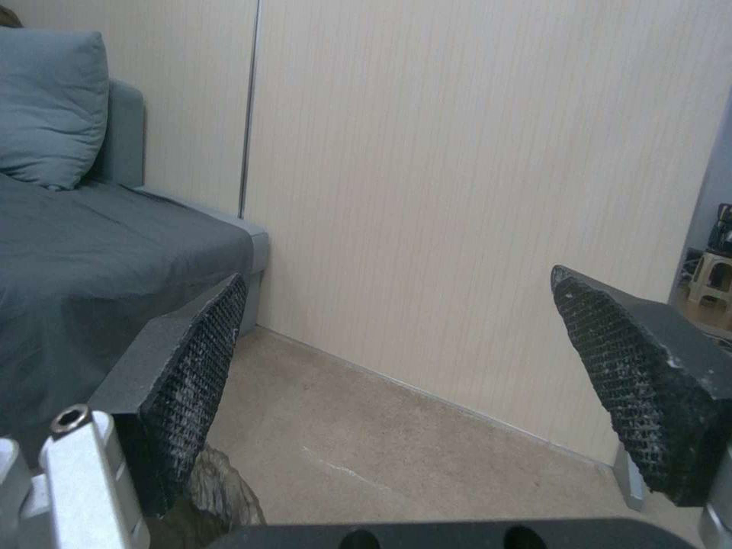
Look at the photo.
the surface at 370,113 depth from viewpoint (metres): 1.120
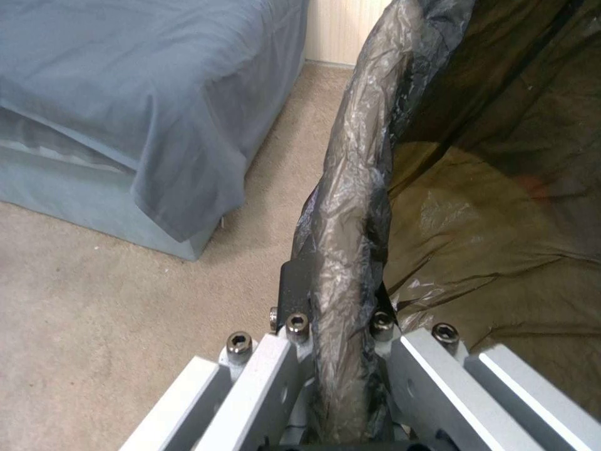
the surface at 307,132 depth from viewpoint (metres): 0.850
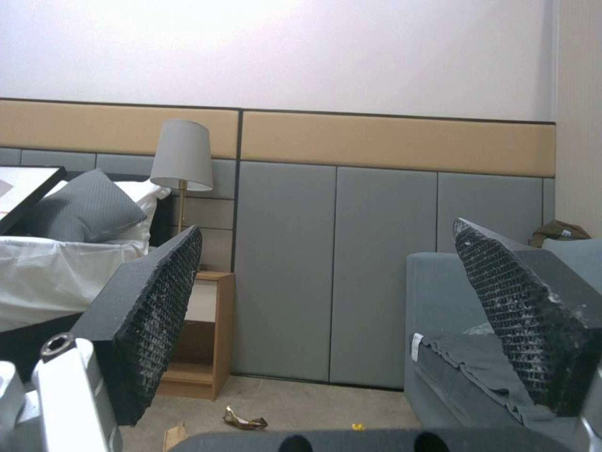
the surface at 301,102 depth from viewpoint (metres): 1.718
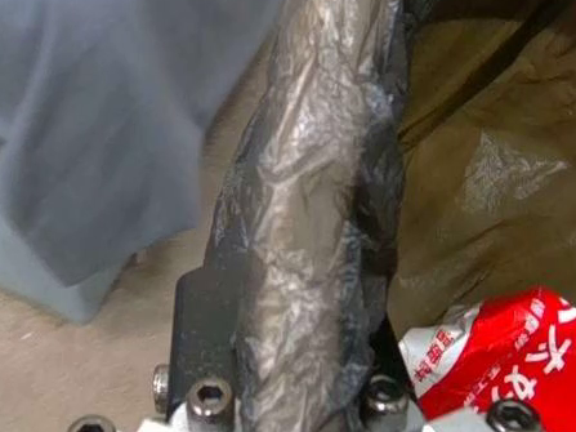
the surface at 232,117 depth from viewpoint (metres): 0.833
